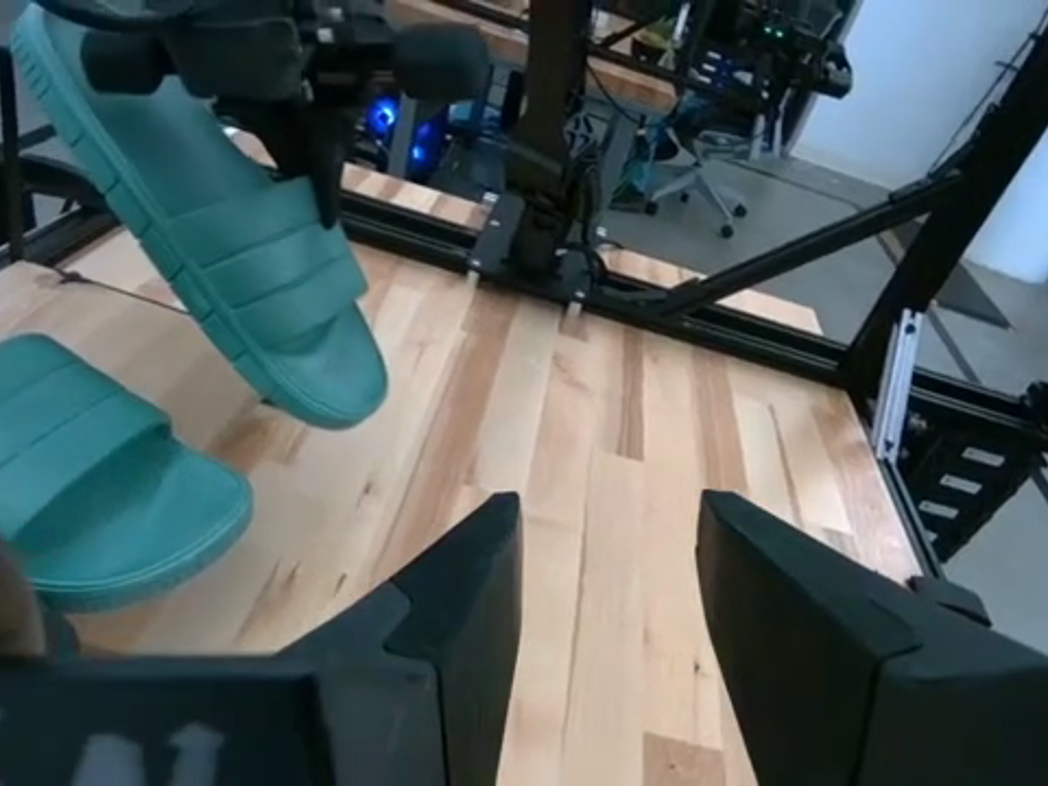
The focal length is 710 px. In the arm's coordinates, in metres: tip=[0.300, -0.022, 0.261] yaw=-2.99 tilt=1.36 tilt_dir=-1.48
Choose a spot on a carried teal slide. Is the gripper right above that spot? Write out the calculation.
Carried teal slide: at (221, 219)
Going straight down, the gripper lands: below the picture
Gap right in the picture ≈ -0.153 m
Gap up in the picture ≈ 0.248 m
Picture right, in the arm's axes = (cos(yaw), sin(yaw)) = (cos(-2.99), sin(-2.99)) = (-0.989, -0.151)
Picture up, in the arm's axes = (-sin(yaw), cos(yaw)) = (0.151, -0.989)
Move = gap right × picture right + gap up × picture up = -0.153 × (-0.989, -0.151) + 0.248 × (0.151, -0.989) = (0.189, -0.222) m
Target = tip + move = (0.300, -0.022) + (0.189, -0.222) = (0.489, -0.244) m
Distance to move = √(0.189² + (-0.222)²) = 0.292 m
Lined up (within 0.02 m)? 0.292 ≥ 0.02, so no
